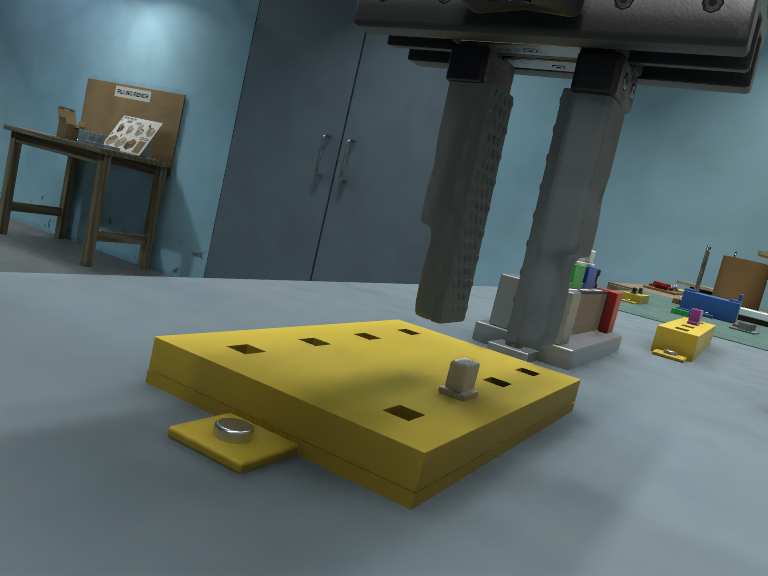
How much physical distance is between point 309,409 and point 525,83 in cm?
373.9

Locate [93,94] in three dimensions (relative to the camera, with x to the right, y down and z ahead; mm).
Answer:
(-2295, -1529, 5339)

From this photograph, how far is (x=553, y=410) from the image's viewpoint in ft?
0.833

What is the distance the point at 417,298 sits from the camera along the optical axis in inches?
8.39

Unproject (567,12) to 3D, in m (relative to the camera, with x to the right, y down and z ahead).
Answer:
(0.047, -0.070, 0.172)

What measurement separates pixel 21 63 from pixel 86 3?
3.008 ft

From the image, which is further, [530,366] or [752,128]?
[752,128]

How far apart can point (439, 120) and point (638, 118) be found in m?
1.092

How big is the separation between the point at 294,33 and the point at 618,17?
4.567 m

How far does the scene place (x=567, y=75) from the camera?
0.217 metres

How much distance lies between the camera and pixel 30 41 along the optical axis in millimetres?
5774

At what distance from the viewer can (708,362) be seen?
57.0 centimetres

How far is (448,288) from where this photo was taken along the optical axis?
0.208m

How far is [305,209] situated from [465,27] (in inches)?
165.89

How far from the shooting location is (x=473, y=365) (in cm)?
20.7

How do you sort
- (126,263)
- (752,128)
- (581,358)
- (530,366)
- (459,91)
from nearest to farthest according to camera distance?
(459,91), (530,366), (581,358), (752,128), (126,263)

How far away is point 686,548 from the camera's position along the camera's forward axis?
17.0cm

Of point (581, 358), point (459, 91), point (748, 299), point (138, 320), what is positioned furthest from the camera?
point (748, 299)

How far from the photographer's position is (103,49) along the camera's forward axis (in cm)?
531.5

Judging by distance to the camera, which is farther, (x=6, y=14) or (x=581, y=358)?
(x=6, y=14)

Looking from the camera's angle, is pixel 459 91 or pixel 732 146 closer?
pixel 459 91

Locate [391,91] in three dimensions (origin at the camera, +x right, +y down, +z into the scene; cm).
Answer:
(4.5, -117.7, 404.7)

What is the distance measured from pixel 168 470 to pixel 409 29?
5.53 inches
